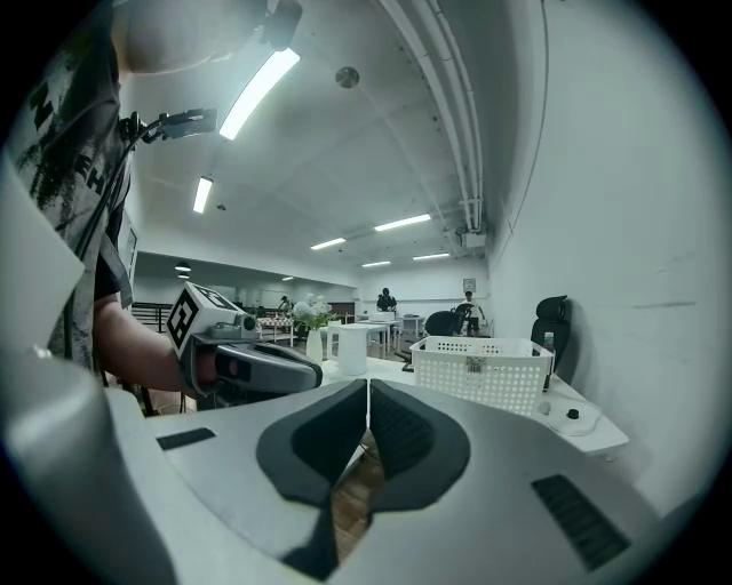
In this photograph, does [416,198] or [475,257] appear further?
[475,257]

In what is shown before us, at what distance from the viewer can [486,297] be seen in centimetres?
542.6

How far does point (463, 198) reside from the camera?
229.9 cm

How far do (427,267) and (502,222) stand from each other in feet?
12.16

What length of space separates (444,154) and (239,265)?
18.204 feet

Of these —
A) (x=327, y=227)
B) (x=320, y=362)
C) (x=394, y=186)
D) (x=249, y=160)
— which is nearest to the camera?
(x=320, y=362)

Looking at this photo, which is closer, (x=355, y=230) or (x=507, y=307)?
(x=507, y=307)

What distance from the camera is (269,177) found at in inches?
118.01

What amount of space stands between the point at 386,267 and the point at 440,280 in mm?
2109

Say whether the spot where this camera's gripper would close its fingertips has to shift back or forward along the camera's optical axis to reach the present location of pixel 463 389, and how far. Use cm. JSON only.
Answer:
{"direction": "forward", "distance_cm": 25.3}

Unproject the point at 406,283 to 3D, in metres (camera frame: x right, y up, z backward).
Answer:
(1.452, 0.384, -6.315)

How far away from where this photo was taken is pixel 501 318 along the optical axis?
3.26 metres

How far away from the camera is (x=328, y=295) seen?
6.63m

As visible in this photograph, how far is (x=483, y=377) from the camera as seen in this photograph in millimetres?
334

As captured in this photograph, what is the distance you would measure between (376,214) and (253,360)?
5.08m

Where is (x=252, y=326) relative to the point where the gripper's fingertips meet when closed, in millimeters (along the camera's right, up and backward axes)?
(-143, 11, -93)

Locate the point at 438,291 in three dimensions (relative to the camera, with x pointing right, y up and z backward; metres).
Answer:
(2.550, 0.084, -5.944)

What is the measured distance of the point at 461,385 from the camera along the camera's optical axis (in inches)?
14.27

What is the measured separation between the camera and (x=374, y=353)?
4135mm

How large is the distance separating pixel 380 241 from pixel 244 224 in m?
4.50

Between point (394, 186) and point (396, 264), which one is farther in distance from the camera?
point (396, 264)

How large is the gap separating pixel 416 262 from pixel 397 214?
2158 millimetres

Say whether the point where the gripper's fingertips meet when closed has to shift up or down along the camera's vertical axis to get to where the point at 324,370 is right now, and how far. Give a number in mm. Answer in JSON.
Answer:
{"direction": "down", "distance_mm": 342}

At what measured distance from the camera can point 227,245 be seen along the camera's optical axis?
3.94m

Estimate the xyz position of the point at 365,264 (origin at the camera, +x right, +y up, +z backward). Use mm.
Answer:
(-77, 1144, -6570)

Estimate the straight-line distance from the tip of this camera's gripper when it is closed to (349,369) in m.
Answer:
0.76

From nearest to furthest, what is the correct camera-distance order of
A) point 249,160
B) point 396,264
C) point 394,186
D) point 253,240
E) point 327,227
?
point 249,160 → point 394,186 → point 253,240 → point 327,227 → point 396,264
